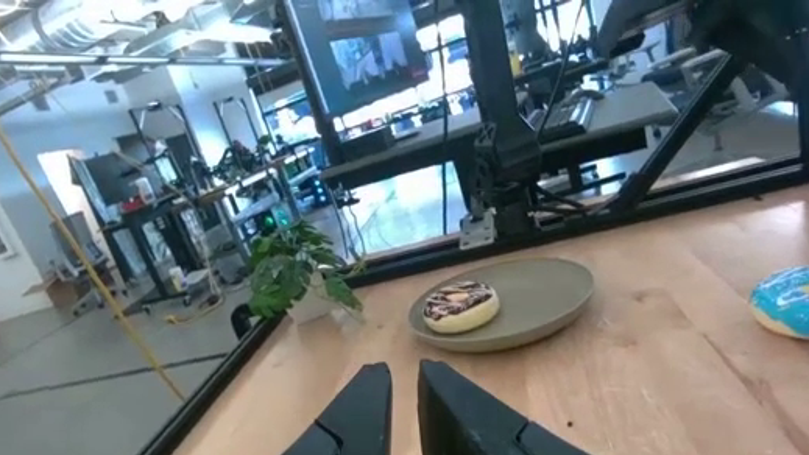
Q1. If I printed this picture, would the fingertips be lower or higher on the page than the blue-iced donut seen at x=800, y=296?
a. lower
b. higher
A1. a

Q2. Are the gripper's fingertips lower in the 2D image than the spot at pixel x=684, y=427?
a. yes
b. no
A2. b

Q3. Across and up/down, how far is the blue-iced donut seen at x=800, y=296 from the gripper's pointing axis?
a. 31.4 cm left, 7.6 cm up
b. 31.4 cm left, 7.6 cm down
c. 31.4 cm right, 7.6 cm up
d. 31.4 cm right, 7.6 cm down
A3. d

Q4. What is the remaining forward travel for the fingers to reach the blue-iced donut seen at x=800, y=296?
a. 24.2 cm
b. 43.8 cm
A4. a

